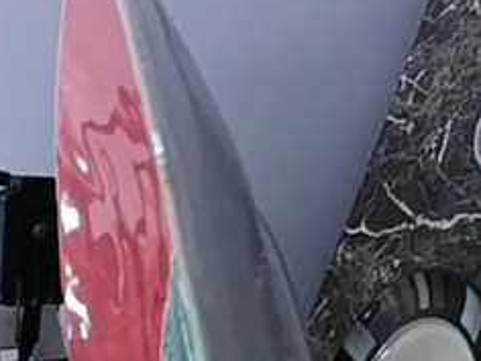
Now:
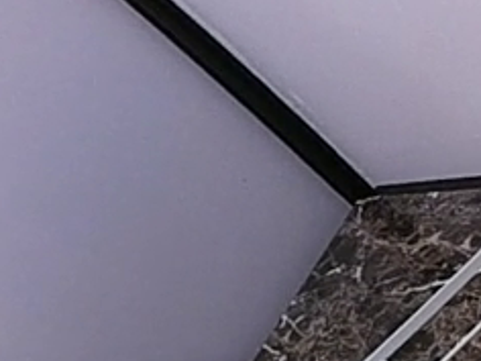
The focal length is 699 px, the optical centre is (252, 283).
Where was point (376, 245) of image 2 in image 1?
out of view
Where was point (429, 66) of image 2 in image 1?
out of view
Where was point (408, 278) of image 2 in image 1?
out of view
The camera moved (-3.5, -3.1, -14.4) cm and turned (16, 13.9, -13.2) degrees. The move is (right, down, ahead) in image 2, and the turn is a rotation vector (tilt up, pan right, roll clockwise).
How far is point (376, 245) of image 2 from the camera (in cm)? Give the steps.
In image 1: out of view, so can't triangulate
Depth by eye: about 78.6 cm
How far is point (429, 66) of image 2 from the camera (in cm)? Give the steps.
In image 1: out of view, so can't triangulate
Depth by eye: about 63.1 cm
